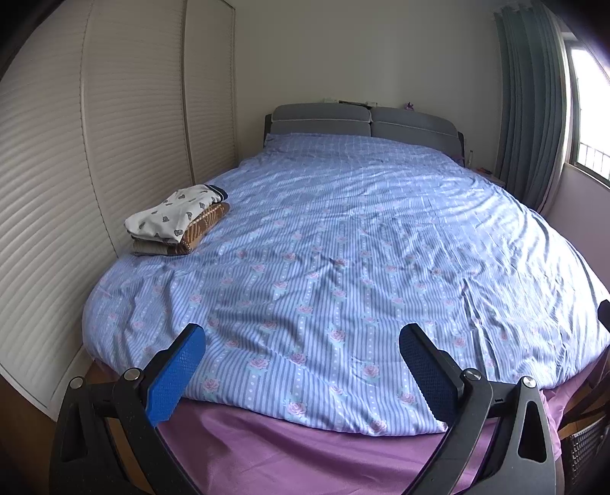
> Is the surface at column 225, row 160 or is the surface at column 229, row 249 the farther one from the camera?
The surface at column 225, row 160.
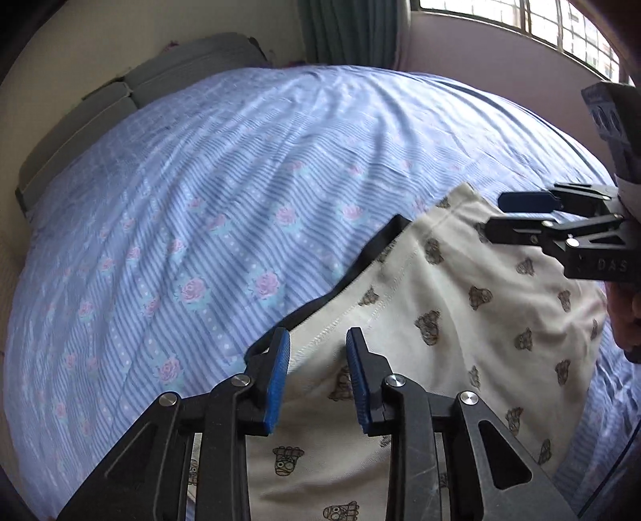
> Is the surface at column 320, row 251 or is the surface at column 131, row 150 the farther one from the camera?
The surface at column 131, row 150.
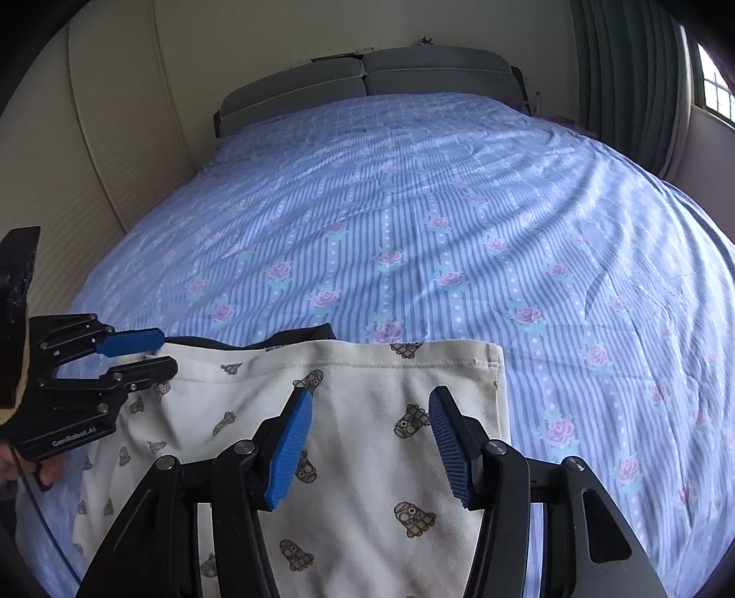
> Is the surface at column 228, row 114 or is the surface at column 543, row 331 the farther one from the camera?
The surface at column 228, row 114.
